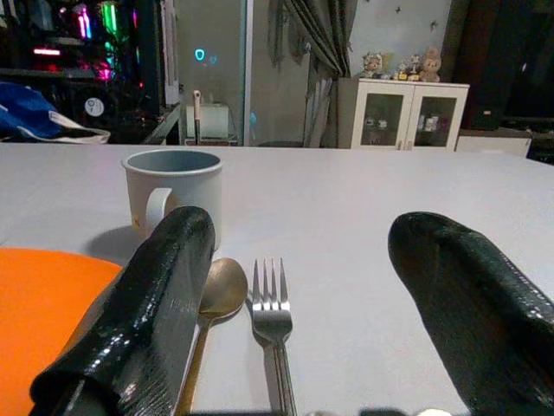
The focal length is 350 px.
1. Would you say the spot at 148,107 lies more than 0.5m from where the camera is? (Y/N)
Y.
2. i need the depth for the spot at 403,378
From the viewpoint of this photo, the spot at 403,378 is 0.188m away.
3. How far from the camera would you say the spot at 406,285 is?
Measured from the camera, the spot at 406,285 is 0.100m away.
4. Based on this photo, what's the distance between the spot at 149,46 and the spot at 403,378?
The distance of the spot at 149,46 from the spot at 403,378 is about 1.187m.
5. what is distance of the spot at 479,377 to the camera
In this image, the depth of the spot at 479,377 is roughly 0.068m.
